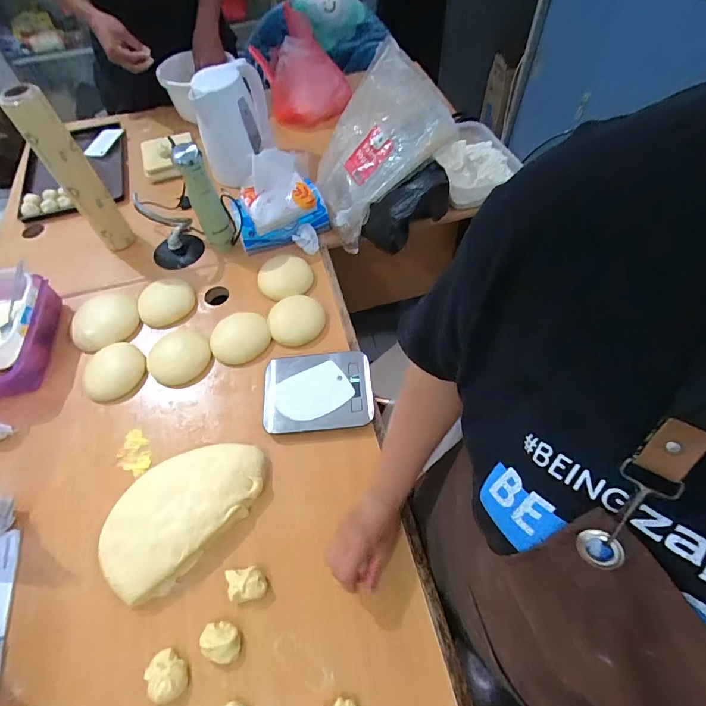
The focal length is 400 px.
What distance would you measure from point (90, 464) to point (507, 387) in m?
0.639

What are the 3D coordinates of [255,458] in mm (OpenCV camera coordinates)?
(-144, 155, 590)

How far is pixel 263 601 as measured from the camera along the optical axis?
0.511 meters

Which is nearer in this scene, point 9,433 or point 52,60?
point 9,433

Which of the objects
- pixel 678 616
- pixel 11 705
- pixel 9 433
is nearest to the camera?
pixel 678 616

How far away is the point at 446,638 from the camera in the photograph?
47.9cm

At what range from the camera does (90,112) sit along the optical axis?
2044 millimetres

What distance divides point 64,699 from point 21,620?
0.378ft

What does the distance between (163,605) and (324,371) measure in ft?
1.245

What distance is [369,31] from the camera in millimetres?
1419

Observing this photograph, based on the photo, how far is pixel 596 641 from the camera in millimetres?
206

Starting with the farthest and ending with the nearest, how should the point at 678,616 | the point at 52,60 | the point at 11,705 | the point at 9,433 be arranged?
the point at 52,60
the point at 9,433
the point at 11,705
the point at 678,616

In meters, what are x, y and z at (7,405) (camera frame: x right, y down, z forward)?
(-0.574, 0.086, 0.665)

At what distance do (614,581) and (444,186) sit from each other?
69.2cm

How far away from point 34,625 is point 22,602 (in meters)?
0.037

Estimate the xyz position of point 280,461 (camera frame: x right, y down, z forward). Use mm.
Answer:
(-111, 165, 607)

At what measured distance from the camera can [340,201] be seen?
82.2 centimetres

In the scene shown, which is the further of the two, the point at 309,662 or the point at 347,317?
the point at 347,317

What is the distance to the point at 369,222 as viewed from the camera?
78.7cm

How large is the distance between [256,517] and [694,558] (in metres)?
0.503

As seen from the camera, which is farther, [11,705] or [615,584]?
[11,705]

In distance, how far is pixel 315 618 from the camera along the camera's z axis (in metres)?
0.505

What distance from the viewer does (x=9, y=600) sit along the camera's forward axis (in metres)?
0.524
